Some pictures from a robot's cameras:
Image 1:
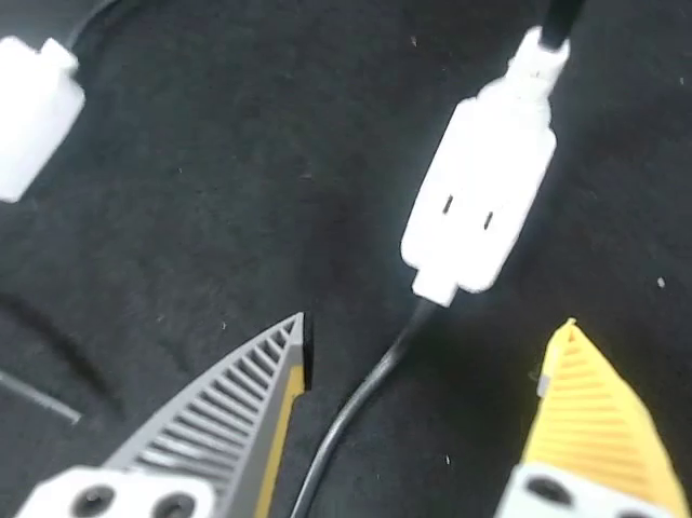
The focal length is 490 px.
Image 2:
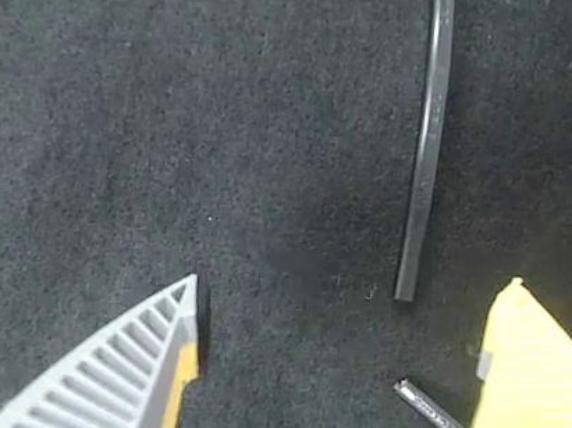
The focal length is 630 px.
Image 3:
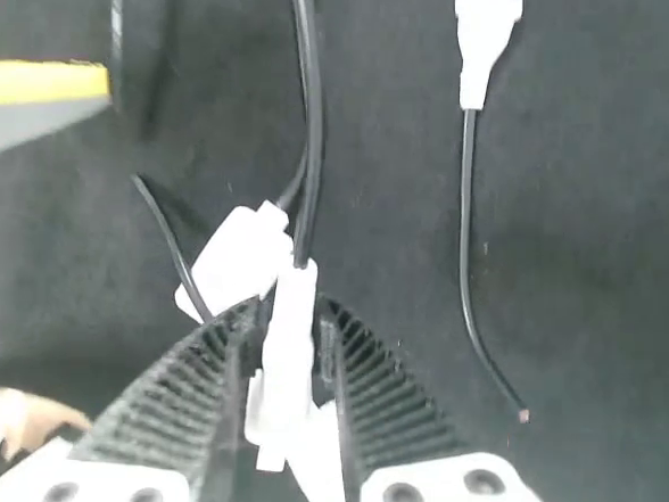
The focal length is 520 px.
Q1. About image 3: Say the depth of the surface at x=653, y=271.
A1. approx. 21.3 cm

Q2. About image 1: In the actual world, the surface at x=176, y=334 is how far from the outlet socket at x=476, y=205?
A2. approx. 10.7 cm

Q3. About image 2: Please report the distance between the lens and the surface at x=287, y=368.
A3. approx. 16.5 cm

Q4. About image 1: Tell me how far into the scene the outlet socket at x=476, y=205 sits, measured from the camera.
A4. approx. 13.1 cm

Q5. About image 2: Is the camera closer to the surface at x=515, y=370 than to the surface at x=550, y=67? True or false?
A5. true

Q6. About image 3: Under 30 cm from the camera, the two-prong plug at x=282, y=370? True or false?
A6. true

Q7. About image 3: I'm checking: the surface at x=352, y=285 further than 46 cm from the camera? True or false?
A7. false

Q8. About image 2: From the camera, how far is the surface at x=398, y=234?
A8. approx. 16.3 cm

